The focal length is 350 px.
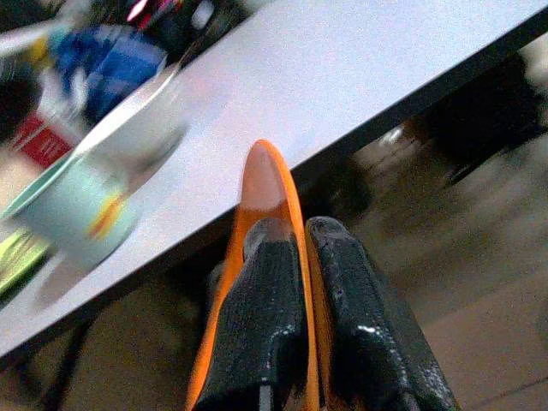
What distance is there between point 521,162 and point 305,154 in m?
0.91

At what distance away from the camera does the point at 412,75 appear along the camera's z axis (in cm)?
23.0

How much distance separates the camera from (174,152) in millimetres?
417

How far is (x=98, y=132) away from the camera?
16.98 inches

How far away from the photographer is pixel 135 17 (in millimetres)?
1009

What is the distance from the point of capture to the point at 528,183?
33.75 inches

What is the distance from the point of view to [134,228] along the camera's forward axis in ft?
1.09

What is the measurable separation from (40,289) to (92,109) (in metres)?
0.70

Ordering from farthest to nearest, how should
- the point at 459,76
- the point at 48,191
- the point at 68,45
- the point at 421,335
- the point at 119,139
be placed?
the point at 68,45 → the point at 119,139 → the point at 48,191 → the point at 459,76 → the point at 421,335

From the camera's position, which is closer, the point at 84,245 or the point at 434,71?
the point at 434,71

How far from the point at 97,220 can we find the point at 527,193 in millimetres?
948

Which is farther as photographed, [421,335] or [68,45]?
[68,45]

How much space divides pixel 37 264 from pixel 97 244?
0.531ft

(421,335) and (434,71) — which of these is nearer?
(421,335)

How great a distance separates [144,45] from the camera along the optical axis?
88.8 centimetres

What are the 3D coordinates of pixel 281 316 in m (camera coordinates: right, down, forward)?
(0.001, 0.020, 0.060)

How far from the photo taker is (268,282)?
0.218 ft

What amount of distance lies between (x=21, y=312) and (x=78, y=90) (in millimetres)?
730

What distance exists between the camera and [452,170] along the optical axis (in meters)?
1.01

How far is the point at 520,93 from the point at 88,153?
3.121 ft

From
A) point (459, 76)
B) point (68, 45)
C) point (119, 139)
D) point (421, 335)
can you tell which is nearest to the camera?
point (421, 335)

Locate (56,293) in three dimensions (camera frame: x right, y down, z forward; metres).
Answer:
(-0.205, 0.086, 0.326)

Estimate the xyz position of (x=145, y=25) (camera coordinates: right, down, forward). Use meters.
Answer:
(-0.372, -0.514, 1.005)
